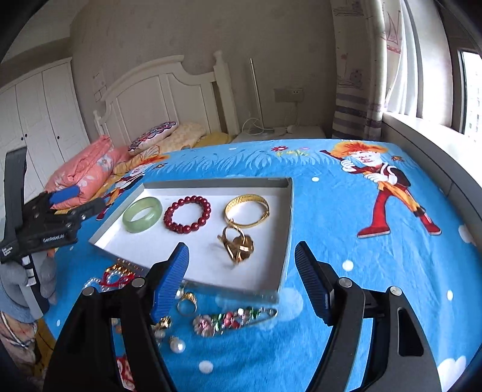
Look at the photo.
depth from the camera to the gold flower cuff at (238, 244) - 190 mm.
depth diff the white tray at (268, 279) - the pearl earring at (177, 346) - 54 mm.
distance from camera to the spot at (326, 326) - 120 mm.
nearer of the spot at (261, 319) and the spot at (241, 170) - The spot at (261, 319).
